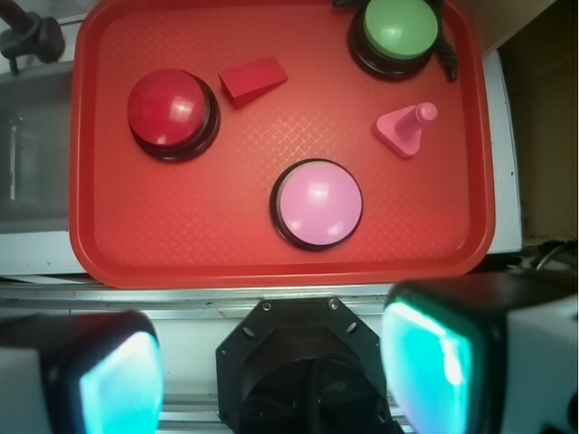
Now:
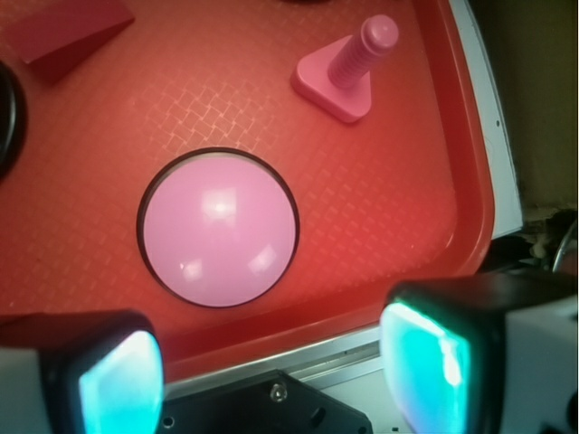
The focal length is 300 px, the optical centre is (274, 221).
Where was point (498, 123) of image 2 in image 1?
[512, 173]
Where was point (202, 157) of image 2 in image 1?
[313, 163]
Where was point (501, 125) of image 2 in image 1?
[515, 175]
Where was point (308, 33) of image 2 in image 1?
[387, 100]
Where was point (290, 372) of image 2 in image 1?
[340, 298]
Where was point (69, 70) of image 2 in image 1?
[247, 102]
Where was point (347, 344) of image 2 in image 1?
[378, 292]
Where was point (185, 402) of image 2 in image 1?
[277, 298]
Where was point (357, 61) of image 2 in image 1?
[412, 124]
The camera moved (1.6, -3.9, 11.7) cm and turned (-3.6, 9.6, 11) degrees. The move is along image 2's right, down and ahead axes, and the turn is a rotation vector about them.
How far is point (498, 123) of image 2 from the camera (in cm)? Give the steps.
In image 1: (512, 173)
Lens distortion: too large to triangulate
Estimated depth ≈ 20.5 cm
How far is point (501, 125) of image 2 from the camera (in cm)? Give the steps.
In image 1: (515, 175)
Lens distortion: too large to triangulate
Estimated depth ≈ 20.5 cm
